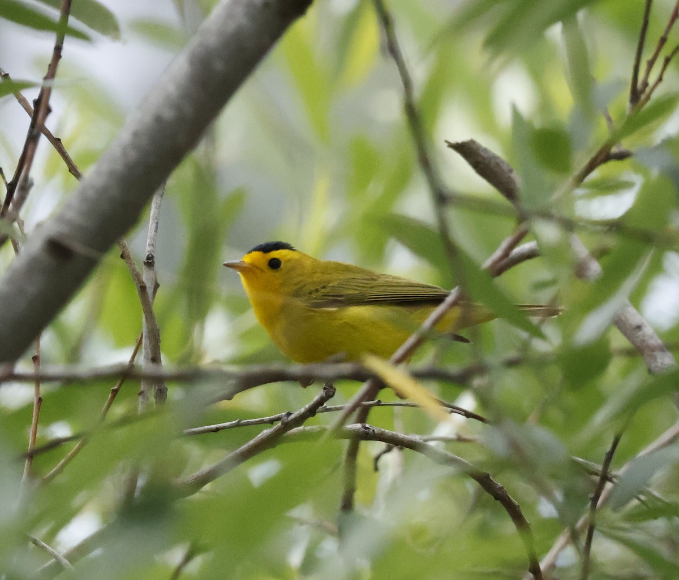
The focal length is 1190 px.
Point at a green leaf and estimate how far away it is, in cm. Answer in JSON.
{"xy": [469, 267], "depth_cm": 35.8}
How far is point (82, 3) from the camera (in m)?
0.40
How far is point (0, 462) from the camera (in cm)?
33.8
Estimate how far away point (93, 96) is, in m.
0.54
